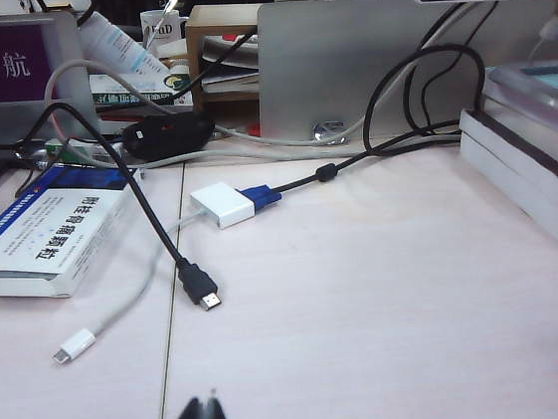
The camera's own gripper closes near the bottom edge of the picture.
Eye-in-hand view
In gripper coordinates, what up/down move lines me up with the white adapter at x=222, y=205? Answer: The gripper should go 0.103 m down.
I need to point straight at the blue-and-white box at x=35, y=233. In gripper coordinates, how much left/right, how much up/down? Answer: It's 0.170 m left and 0.104 m down.
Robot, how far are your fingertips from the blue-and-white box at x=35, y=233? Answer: About 0.330 m from the blue-and-white box at x=35, y=233.
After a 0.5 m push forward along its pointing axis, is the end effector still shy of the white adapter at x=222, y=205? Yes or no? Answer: no
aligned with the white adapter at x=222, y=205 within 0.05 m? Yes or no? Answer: no
